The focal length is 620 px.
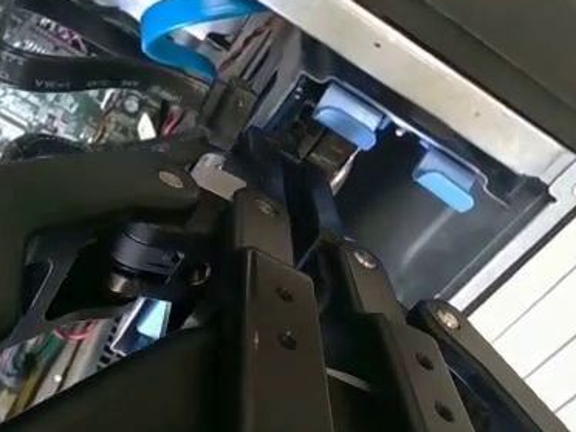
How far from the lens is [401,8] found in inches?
4.98

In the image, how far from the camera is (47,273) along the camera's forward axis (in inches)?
3.66

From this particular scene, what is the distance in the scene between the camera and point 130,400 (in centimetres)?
7.4

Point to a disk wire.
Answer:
(191, 13)

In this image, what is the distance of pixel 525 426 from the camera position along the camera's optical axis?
10.2cm

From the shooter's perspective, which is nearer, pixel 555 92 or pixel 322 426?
pixel 322 426

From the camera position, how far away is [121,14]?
0.883 ft

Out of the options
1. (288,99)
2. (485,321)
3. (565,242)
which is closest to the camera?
(288,99)

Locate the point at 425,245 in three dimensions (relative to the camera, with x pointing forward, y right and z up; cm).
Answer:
(20.5, 4.5, -1.0)

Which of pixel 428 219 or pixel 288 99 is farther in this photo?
pixel 428 219

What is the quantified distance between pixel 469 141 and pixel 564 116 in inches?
0.95

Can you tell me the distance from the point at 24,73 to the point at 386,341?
7.9cm

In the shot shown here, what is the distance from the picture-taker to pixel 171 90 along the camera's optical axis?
0.135 metres

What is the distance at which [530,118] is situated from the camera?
139 millimetres

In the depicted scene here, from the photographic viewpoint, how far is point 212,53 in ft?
0.629

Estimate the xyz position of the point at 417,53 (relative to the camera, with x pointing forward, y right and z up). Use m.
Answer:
(0.132, 0.028, 0.035)

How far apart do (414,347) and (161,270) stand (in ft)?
0.149

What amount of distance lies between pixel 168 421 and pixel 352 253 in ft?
0.210
